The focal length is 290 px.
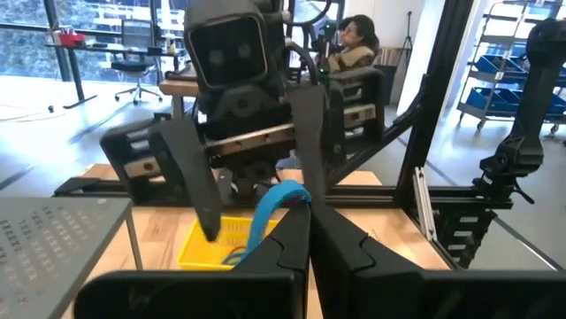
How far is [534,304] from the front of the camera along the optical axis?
0.119 feet

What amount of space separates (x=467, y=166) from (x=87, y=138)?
13.106ft

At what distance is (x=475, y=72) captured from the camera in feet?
13.188

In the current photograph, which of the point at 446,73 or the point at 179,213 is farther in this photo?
the point at 179,213

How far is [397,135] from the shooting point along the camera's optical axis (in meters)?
0.573

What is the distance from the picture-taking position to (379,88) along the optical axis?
0.190 metres

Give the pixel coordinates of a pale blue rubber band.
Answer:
(268, 206)

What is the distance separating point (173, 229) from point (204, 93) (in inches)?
16.46

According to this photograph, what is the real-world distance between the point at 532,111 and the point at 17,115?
451.0 cm

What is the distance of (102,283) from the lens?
35 millimetres

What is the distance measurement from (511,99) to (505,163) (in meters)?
4.218

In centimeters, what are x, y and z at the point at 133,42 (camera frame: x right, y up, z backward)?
(-204.0, 161.3, -384.3)

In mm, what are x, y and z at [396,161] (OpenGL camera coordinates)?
(1161, 7, -2969)

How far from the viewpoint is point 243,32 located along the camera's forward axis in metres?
0.170

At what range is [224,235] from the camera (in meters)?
0.496

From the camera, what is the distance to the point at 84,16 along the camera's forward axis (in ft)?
12.321

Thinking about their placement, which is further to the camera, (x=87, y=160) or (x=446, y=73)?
(x=87, y=160)

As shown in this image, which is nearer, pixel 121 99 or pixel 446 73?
pixel 446 73
